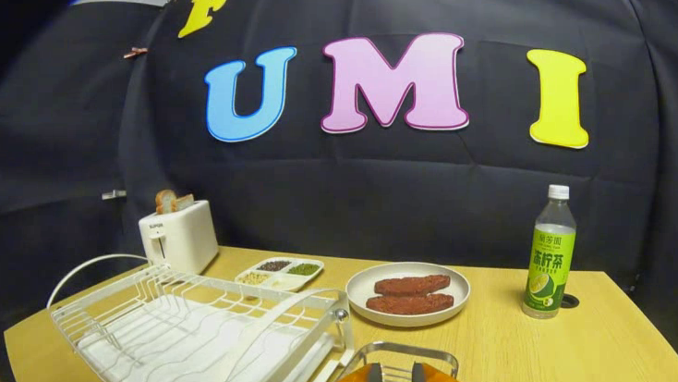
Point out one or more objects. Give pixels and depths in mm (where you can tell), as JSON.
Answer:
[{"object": "wire basket", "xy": [406, 358]}, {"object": "tabletop", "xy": [587, 381], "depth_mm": 163}, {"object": "dish rack", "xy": [199, 344], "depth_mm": 328}]

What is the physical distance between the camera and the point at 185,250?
582mm

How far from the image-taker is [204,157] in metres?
0.888

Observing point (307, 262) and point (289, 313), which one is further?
point (307, 262)

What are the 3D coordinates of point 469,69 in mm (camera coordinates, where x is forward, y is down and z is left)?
(638, -355, -292)

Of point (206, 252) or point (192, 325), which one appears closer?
point (192, 325)

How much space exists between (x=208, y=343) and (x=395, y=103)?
668 millimetres

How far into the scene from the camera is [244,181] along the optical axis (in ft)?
2.768

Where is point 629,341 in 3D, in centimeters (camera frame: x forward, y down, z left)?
(19.7, 20.0, -35.9)

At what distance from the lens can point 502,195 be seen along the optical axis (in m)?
0.632

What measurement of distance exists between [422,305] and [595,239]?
1.849 feet

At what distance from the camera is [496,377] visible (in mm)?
215

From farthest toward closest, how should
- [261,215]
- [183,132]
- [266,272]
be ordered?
1. [183,132]
2. [261,215]
3. [266,272]

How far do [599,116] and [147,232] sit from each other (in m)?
1.107

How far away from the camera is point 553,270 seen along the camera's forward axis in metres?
0.317

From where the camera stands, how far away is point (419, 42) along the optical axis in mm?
668

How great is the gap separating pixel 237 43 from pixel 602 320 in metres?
1.191

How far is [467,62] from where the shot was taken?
2.094 feet
